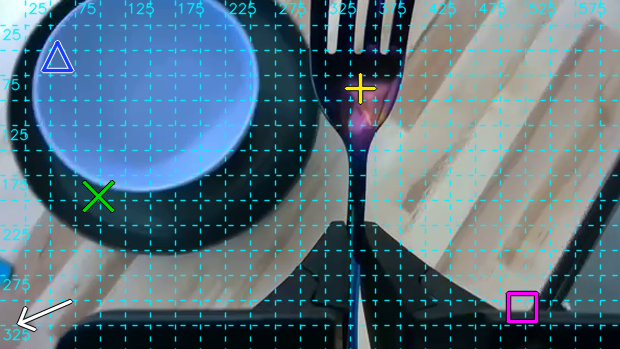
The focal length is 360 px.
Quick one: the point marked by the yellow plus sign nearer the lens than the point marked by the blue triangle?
yes

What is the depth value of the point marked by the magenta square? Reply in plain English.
The camera is 0.310 m from the point marked by the magenta square.

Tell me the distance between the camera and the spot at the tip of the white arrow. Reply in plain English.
The spot at the tip of the white arrow sits about 0.303 m away.

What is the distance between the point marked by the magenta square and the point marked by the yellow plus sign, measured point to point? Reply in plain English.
approx 0.310 m

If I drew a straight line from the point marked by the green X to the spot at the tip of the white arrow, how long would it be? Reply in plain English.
0.125 m or so.

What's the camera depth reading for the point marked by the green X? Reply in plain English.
Its depth is about 0.299 m.

